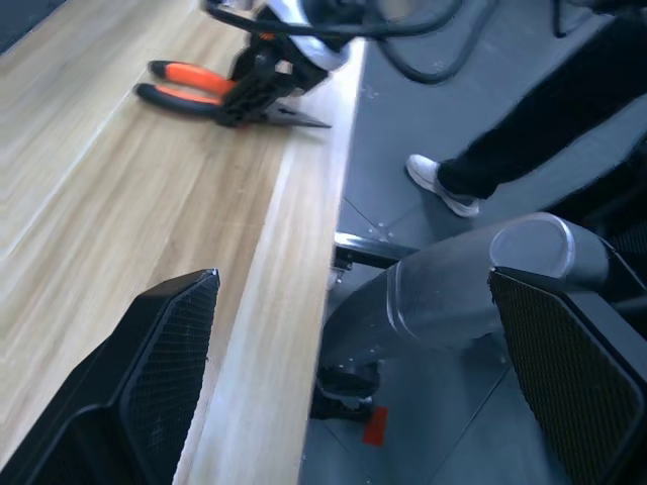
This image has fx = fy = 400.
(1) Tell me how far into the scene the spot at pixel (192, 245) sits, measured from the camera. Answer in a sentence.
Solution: From the lens, the spot at pixel (192, 245) is about 25.4 cm away.
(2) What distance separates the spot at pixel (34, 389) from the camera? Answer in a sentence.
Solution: The depth at the spot at pixel (34, 389) is 18.8 cm.
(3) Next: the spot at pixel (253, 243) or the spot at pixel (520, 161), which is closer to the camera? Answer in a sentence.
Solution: The nearer to the camera, of the spot at pixel (253, 243) and the spot at pixel (520, 161), is the spot at pixel (253, 243).
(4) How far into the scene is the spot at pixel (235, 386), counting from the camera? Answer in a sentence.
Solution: The depth at the spot at pixel (235, 386) is 21.3 cm.
